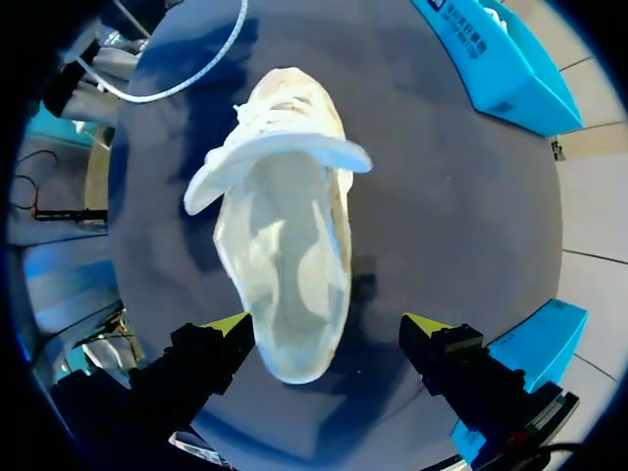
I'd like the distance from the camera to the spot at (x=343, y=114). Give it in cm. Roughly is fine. 21
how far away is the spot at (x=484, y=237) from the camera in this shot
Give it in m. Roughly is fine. 0.24
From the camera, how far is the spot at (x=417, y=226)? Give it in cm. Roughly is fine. 23
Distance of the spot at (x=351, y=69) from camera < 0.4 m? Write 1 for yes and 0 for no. 1
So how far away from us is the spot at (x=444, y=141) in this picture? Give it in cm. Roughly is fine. 22
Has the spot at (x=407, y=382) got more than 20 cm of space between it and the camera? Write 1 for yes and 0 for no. 1
